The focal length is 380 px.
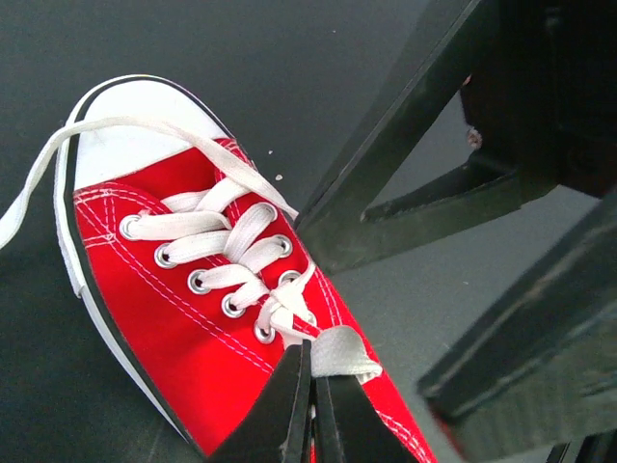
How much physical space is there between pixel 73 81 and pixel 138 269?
123 millimetres

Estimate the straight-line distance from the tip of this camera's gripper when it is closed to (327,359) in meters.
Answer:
0.017

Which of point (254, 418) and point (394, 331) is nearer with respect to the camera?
point (254, 418)

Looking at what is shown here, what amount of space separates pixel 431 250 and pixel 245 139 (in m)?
0.136

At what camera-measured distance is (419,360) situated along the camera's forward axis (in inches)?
8.26

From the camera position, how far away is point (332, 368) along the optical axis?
76 millimetres

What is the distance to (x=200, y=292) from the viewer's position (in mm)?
144

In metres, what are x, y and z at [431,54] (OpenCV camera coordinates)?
(0.025, -0.037, 0.077)

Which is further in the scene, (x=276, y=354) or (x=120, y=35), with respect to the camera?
(x=120, y=35)

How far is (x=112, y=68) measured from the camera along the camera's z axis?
0.680 feet

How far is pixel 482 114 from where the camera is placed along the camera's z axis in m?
0.100

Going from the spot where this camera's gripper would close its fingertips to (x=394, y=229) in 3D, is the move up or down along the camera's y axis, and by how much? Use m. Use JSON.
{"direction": "up", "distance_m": 0.034}

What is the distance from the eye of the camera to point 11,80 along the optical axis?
183 mm

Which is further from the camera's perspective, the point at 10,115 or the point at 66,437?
the point at 10,115

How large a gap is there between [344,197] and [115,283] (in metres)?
0.101

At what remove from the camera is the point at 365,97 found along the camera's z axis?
0.912ft

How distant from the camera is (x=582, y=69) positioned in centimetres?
8.8

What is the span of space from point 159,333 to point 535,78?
0.461ft

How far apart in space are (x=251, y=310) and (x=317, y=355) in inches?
2.63

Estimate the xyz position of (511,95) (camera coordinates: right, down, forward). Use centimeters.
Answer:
(4.9, -3.3, 9.0)

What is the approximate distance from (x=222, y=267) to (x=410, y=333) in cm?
12.2

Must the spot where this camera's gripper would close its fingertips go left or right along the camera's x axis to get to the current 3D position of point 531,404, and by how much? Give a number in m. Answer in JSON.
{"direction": "right", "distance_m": 0.023}

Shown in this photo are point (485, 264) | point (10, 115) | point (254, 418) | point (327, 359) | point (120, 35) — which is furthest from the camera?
point (485, 264)

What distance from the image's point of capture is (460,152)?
0.295 meters

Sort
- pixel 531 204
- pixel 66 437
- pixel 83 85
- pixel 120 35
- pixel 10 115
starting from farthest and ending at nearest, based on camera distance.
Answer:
pixel 531 204, pixel 120 35, pixel 83 85, pixel 10 115, pixel 66 437

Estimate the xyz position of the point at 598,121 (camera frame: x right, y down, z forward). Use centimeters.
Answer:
(7.1, -2.8, 9.1)

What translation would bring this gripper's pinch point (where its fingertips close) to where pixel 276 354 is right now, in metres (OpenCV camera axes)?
(-0.013, 0.012, 0.046)
